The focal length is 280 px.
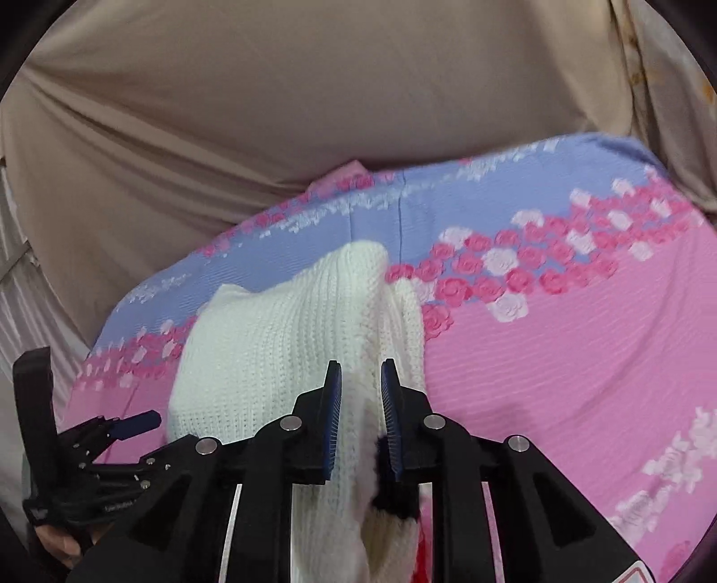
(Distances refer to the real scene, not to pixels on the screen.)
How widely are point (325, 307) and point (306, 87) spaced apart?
364 mm

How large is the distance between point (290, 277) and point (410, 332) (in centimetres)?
20.1

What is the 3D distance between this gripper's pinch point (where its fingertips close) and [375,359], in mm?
20

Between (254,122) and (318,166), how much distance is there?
14.9 centimetres

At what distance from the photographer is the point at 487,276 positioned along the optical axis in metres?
0.24

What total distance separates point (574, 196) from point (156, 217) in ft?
2.66

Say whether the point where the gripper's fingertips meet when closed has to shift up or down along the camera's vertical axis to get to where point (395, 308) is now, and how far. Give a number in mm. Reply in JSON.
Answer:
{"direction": "up", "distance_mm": 28}

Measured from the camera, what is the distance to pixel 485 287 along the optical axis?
0.23 metres

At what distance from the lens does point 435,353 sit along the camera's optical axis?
0.21 meters

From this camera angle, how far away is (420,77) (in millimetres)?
311

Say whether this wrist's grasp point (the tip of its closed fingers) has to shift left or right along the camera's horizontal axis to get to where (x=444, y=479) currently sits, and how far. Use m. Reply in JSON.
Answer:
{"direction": "right", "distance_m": 0.019}

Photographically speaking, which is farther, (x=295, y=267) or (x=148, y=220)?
(x=148, y=220)

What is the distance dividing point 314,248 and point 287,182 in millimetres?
220

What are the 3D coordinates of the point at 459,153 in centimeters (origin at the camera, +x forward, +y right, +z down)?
(41.7, 17.1, -25.5)

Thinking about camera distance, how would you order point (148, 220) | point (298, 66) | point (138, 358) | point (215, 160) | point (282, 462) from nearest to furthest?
point (282, 462) < point (298, 66) < point (138, 358) < point (215, 160) < point (148, 220)

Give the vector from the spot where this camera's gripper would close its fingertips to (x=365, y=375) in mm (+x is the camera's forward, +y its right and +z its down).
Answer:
(3, 0, 2)

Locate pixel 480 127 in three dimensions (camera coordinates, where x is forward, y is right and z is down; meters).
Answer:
(0.368, 0.200, -0.288)

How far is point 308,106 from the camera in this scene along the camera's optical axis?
350 millimetres

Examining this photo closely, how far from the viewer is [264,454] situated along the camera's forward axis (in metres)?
0.06

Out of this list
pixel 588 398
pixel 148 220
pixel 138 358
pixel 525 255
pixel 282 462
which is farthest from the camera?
pixel 148 220

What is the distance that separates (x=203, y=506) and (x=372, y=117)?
474mm

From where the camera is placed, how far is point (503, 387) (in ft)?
0.56

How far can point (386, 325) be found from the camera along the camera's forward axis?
17.3 cm

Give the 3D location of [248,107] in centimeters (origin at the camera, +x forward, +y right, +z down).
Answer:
(34.0, -18.5, -30.8)

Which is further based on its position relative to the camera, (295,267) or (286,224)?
(286,224)

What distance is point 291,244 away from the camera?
39.2 centimetres

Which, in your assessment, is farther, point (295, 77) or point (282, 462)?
point (295, 77)
